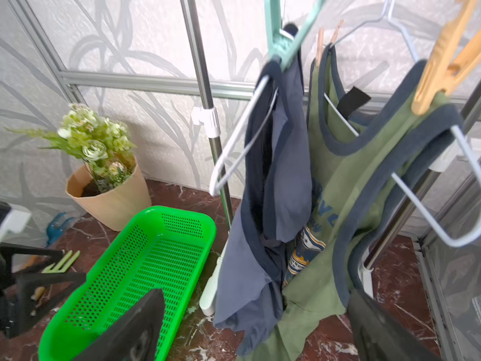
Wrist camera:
- If a cover slid in from the right edge of the image, would the teal clothespin @ [284, 45] be hidden after or before the yellow-tan clothespin @ [442, 77]?
= after
- To push the yellow-tan clothespin @ [442, 77] toward the gripper, which side of it should your hand go on, right or left, as seen from the camera?
= right
